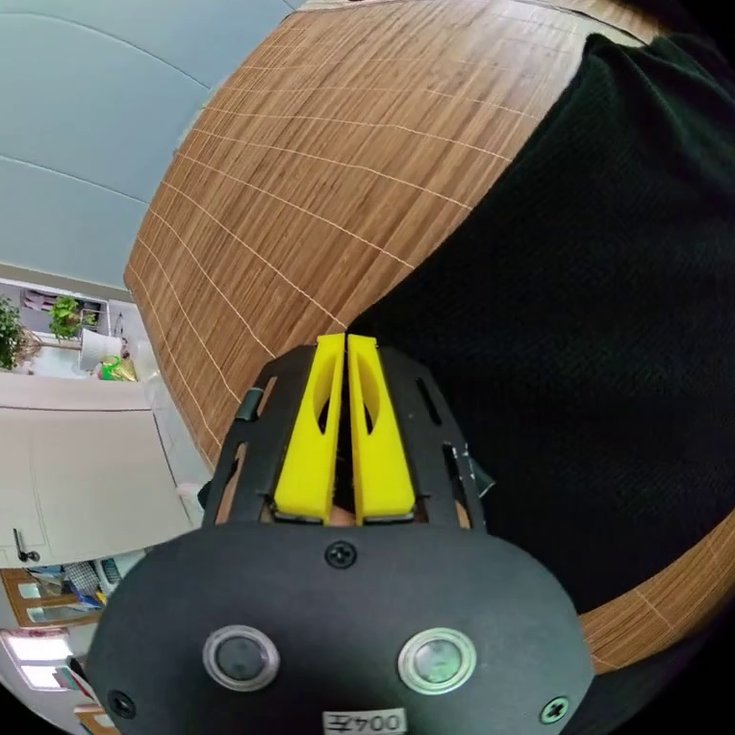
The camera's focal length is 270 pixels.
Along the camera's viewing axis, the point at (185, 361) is 13.5 in out.
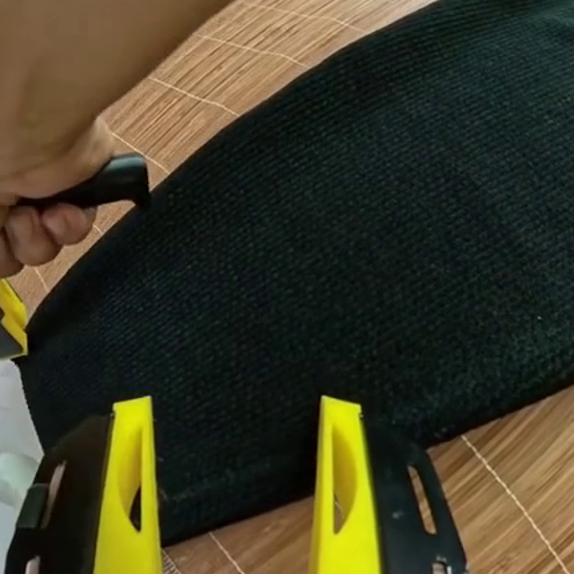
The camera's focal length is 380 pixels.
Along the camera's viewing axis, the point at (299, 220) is 9.2 in out.
